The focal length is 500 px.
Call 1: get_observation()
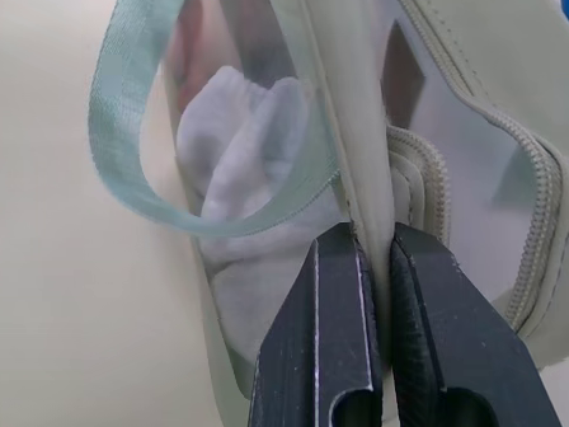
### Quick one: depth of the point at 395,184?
95 millimetres

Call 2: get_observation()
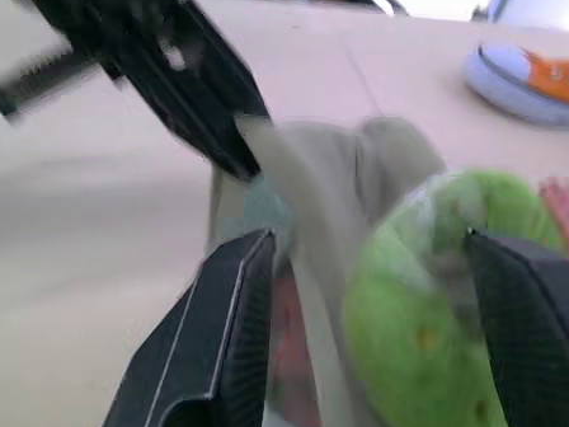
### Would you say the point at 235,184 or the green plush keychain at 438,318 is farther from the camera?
The point at 235,184

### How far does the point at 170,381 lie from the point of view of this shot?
61 millimetres

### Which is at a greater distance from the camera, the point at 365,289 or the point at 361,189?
The point at 361,189

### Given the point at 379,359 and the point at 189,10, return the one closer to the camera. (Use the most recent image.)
The point at 379,359

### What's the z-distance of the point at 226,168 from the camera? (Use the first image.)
203 millimetres

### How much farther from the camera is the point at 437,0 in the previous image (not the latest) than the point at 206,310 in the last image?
56 millimetres

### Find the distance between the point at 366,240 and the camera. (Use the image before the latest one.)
80 millimetres

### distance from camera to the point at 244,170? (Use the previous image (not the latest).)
202 millimetres

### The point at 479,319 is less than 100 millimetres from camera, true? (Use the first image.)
Yes

